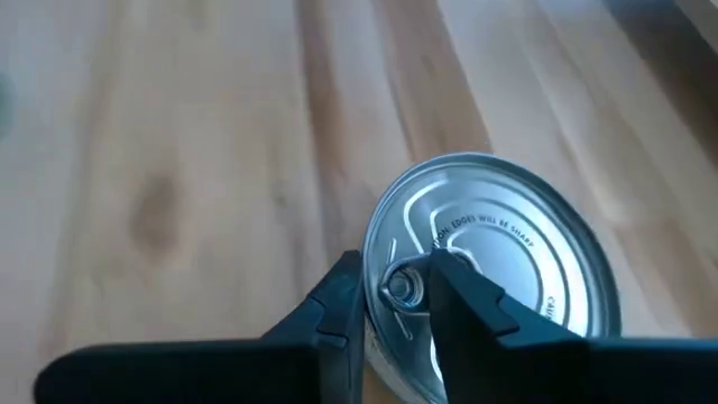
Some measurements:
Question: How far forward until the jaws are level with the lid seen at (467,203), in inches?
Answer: About 0.8 inches.

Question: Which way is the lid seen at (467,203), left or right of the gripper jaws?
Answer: Pretty sure it's right.

